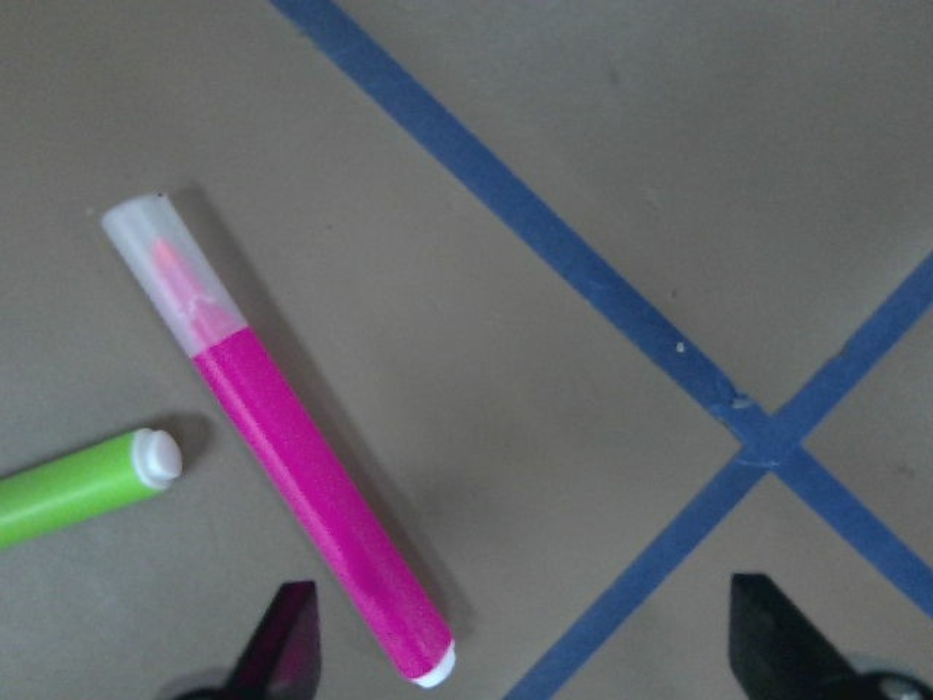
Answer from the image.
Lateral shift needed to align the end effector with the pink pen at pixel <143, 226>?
left 8.2 cm
